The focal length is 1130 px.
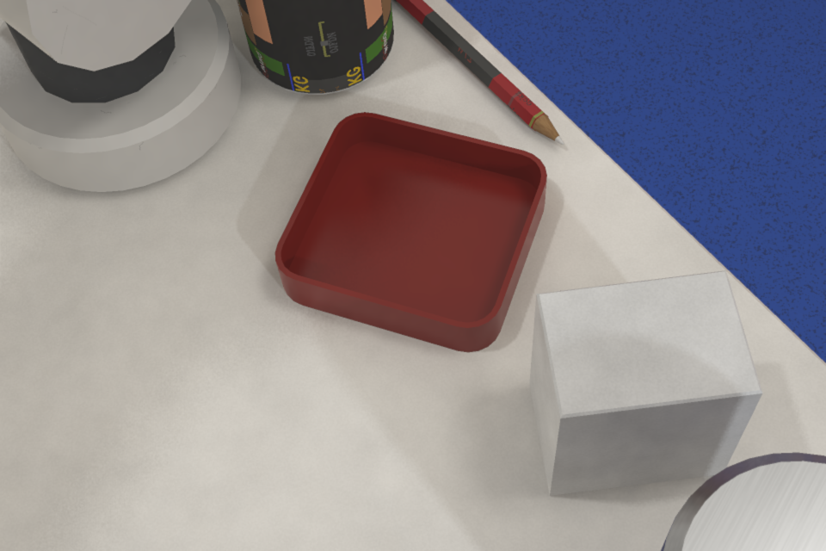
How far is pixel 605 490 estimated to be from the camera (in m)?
0.401

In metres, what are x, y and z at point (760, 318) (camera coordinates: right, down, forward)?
(0.133, 0.017, 0.433)

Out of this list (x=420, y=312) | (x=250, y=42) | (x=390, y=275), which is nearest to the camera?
(x=420, y=312)

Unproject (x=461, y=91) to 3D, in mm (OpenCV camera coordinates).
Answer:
(22, -81, 499)

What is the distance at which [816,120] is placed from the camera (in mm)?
1279

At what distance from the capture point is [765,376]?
16.54 inches

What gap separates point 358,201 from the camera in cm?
46.8

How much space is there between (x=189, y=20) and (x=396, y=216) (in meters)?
0.124

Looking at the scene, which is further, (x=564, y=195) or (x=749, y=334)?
(x=564, y=195)

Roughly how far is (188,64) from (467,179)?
126mm

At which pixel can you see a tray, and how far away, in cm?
(414, 231), 45.9 cm

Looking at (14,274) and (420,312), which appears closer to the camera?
(420,312)

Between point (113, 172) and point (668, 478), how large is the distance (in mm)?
252

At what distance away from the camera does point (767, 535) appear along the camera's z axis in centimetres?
27.8

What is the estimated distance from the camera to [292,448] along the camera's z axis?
1.364ft

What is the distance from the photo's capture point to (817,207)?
1218 millimetres

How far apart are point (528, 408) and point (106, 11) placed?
0.693 feet

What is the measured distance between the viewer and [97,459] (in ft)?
1.371
